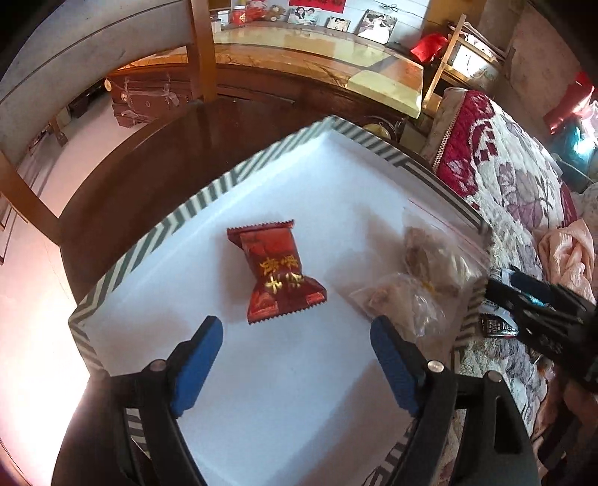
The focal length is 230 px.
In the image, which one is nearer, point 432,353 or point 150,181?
point 432,353

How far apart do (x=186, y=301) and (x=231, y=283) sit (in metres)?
0.04

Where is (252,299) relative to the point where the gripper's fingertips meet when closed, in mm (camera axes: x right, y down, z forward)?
(-25, -10, 1)

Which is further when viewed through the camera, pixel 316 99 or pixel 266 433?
pixel 316 99

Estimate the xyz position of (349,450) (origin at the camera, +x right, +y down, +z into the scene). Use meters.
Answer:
(0.037, 0.132, 0.113)

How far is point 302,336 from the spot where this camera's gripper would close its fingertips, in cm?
2.7

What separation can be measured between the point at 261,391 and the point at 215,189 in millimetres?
155

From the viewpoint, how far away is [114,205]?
7.42 inches

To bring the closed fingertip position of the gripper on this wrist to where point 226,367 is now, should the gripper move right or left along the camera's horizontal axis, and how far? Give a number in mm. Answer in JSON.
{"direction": "left", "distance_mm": 46}

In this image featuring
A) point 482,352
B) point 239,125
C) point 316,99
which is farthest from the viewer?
point 316,99

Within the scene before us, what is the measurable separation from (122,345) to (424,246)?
9.67 inches

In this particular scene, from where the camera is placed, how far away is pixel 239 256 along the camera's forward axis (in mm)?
171

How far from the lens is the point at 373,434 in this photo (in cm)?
11.9

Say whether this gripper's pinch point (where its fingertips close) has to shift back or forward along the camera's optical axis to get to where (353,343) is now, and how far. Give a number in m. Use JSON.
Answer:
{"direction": "forward", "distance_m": 0.020}

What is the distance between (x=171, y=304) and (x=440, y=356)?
0.671 feet

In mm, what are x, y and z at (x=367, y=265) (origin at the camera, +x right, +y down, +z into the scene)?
(58, 6, 180)

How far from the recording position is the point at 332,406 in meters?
0.13

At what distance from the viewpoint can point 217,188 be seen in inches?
6.90

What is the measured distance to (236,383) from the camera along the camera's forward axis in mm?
131

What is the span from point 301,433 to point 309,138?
275 mm

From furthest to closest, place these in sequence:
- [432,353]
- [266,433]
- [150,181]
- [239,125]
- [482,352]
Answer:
[239,125]
[150,181]
[482,352]
[432,353]
[266,433]

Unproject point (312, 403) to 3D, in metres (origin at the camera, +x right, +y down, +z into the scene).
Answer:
(0.011, 0.096, 0.129)

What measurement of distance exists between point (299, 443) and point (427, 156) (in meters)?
0.47

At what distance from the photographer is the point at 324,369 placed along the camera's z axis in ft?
0.46

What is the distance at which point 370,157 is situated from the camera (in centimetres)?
22.4

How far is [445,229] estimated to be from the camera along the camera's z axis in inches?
8.13

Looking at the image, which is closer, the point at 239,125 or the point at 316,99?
the point at 239,125
